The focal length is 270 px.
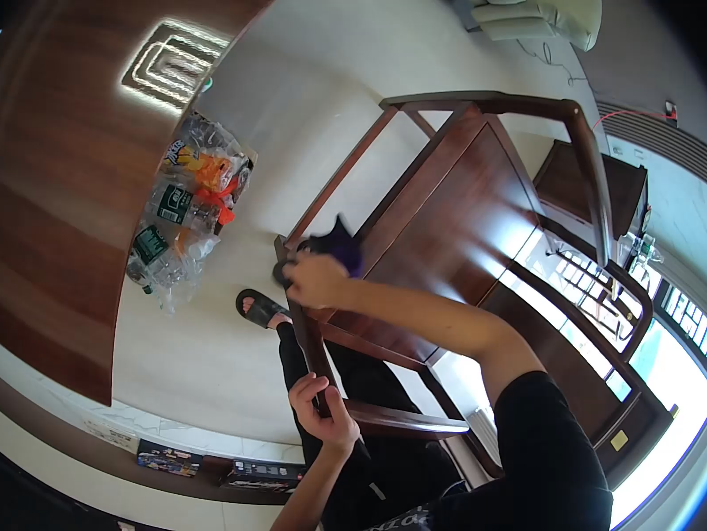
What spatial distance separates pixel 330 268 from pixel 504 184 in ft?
1.567

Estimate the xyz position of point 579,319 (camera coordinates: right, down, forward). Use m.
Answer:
(0.569, 0.122, 0.493)

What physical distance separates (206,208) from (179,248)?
0.302 ft

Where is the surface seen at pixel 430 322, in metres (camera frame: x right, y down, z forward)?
(0.102, 0.074, 0.342)

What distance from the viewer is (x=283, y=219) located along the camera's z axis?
0.874 m

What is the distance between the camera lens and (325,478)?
1.045 feet

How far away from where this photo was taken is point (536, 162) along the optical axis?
3.700 feet

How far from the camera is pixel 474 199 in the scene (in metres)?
0.567

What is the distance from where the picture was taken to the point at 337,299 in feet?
1.422

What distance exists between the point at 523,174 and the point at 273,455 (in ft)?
6.358

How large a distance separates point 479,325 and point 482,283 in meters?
0.445

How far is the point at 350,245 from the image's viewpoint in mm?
494

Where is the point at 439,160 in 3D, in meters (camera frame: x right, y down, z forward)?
(0.168, -0.203, 0.479)

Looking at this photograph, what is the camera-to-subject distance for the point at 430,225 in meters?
0.558

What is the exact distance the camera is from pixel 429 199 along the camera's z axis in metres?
0.519

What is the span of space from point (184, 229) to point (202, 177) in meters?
0.107

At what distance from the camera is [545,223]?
0.672 metres
